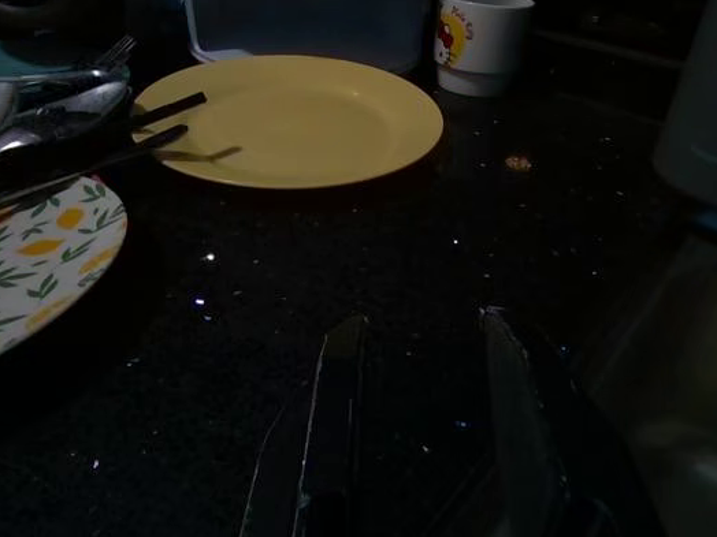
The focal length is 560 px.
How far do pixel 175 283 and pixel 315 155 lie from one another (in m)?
0.142

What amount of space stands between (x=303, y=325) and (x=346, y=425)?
0.166m

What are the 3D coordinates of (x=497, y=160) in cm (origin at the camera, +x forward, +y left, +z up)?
(38.4, -9.9, 7.8)

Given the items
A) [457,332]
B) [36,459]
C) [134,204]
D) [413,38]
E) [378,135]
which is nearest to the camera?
[36,459]

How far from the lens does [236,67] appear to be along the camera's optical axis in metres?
0.447

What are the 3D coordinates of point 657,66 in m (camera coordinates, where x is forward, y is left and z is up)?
(0.443, -0.252, 0.171)

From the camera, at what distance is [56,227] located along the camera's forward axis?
0.873 ft

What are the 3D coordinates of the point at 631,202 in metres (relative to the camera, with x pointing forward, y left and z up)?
(0.348, -0.179, 0.043)

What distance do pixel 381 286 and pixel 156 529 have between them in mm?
139

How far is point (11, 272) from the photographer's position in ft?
0.784

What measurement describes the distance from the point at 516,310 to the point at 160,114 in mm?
261

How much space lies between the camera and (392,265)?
0.277 metres

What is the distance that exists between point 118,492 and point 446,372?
0.404 feet

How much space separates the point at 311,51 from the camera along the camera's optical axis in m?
0.490

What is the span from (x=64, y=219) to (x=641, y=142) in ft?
1.335

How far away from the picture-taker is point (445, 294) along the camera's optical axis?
0.863 ft

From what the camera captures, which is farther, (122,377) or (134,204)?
(134,204)

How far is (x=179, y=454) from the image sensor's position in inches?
7.36

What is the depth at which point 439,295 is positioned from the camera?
26.2cm

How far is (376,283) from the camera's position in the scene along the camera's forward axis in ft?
0.872

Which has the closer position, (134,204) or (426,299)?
(426,299)

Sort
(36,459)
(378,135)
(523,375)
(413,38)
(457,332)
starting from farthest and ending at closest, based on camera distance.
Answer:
(413,38) > (378,135) > (457,332) > (36,459) > (523,375)

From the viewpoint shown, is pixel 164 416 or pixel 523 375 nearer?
pixel 523 375
